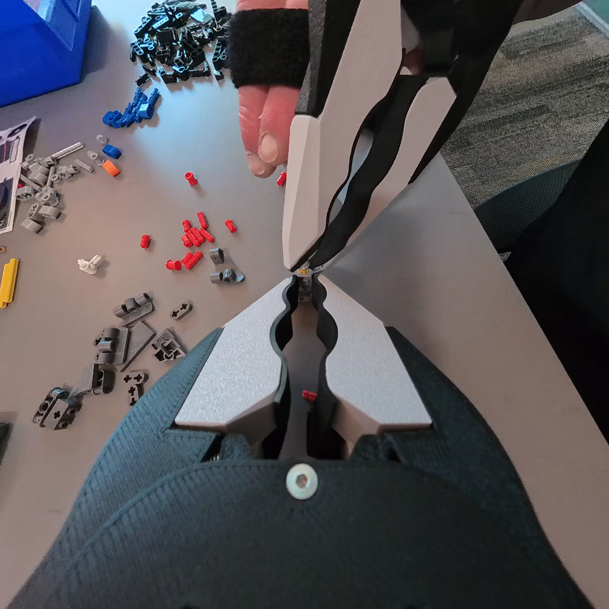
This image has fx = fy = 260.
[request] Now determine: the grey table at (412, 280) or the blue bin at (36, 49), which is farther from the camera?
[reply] the blue bin
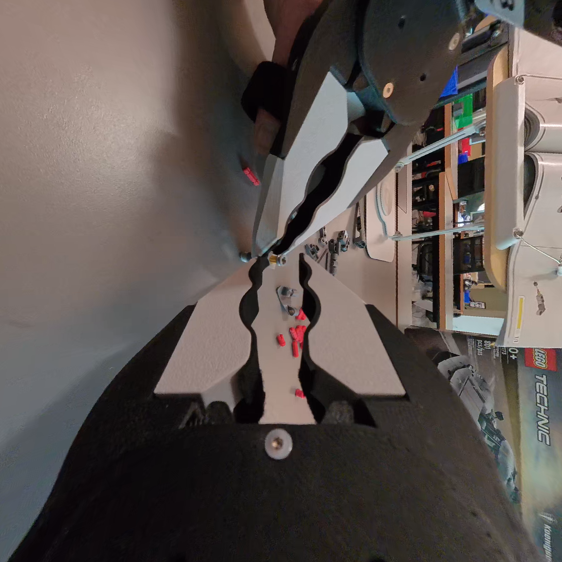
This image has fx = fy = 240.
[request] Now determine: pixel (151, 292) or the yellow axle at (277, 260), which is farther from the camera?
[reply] the yellow axle at (277, 260)
